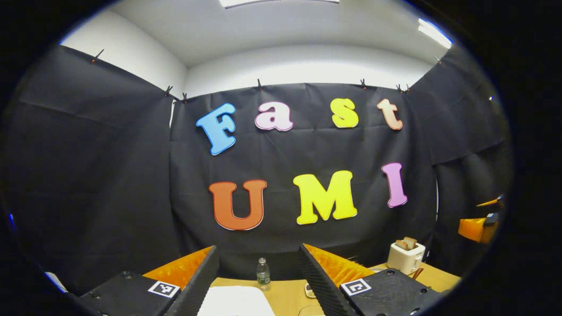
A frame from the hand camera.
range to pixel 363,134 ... 90.0 cm
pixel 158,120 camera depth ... 78.1 cm
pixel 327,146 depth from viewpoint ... 89.2 cm
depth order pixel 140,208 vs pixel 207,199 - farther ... pixel 207,199
